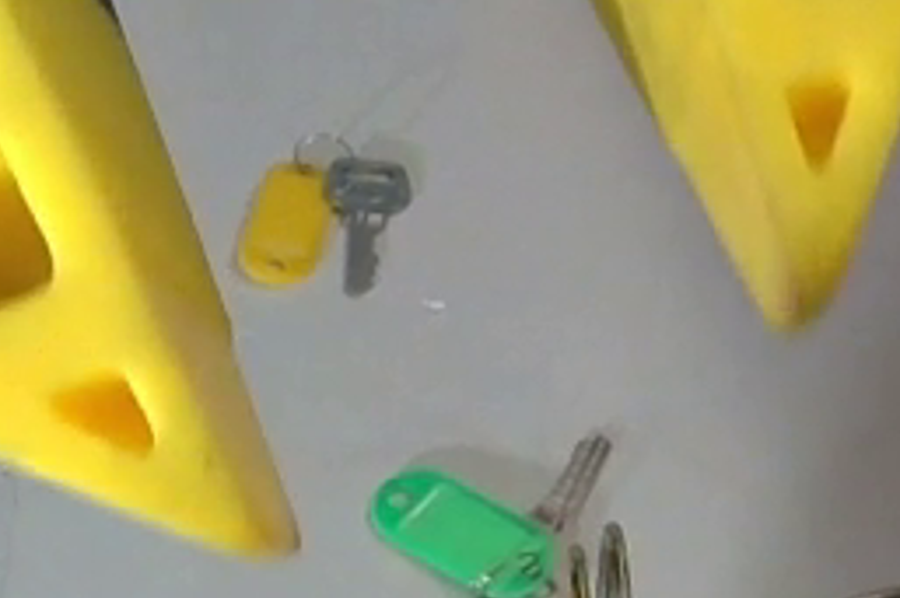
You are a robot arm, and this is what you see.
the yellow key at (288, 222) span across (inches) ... 1.0
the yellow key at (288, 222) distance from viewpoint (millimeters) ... 391
